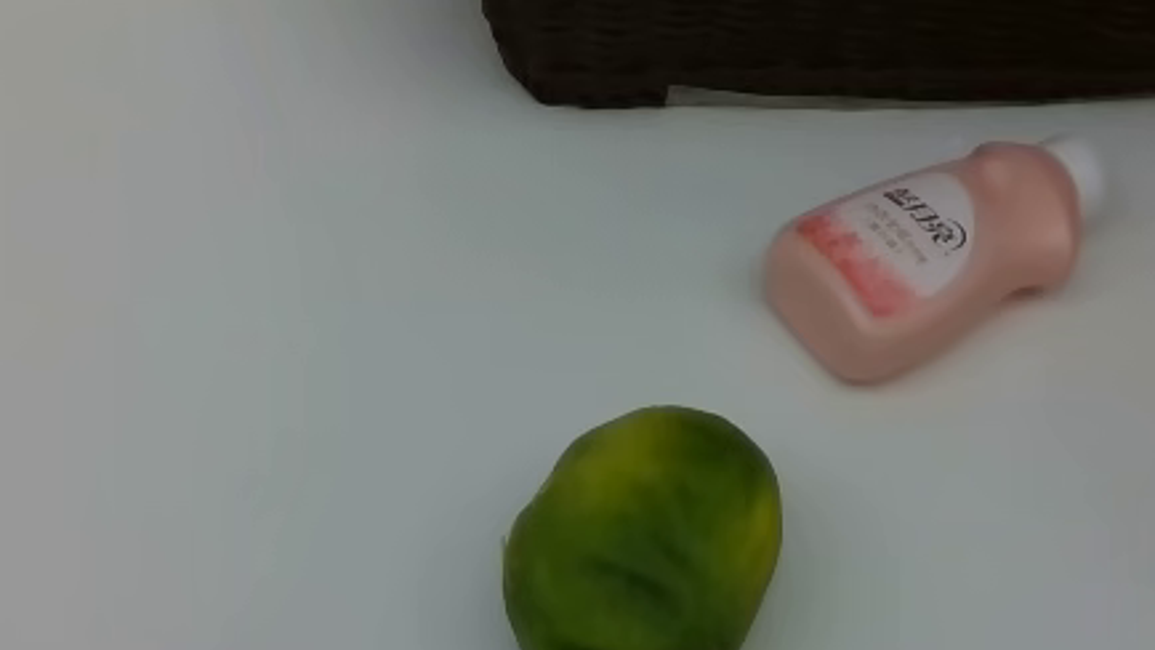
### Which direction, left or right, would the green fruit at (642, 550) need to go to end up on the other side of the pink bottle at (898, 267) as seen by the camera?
right

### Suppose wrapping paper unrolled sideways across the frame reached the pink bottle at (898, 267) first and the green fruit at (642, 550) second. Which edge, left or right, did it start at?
right

